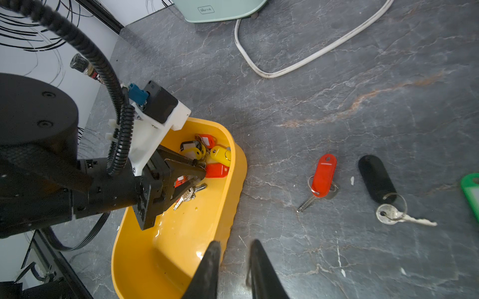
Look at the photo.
Question: How far are the gripper fingertips from the black-tagged key at (375,178)?
Answer: 0.167 m

Question: I want to know the distance between the gripper fingertips and the red-tagged key at (323,176).
Answer: 0.140 m

